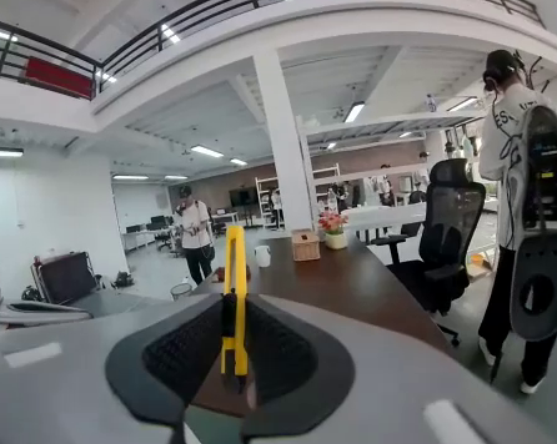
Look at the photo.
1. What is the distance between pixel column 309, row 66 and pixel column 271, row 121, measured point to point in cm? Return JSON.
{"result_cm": 123}
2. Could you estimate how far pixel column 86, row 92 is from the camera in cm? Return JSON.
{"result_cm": 137}
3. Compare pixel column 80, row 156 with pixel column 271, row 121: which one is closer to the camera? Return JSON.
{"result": "pixel column 271, row 121"}
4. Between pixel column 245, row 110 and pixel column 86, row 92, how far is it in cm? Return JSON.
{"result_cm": 246}
